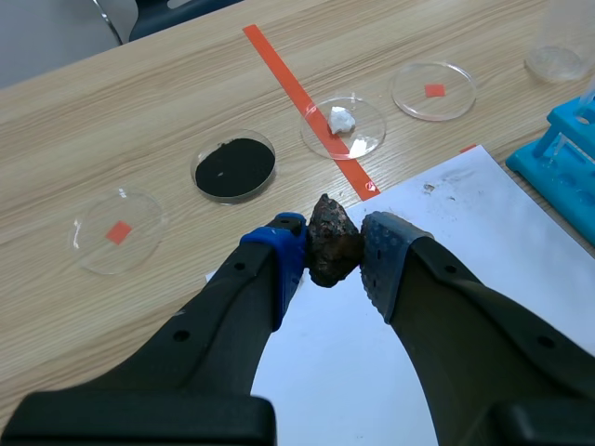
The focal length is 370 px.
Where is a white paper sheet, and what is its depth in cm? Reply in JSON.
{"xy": [337, 376], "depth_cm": 27.5}
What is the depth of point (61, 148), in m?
0.417
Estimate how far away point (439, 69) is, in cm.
42.9
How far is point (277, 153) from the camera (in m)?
0.387
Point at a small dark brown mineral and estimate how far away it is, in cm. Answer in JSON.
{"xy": [333, 239], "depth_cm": 13.4}
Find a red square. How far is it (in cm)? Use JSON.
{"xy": [118, 232], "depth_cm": 35.4}
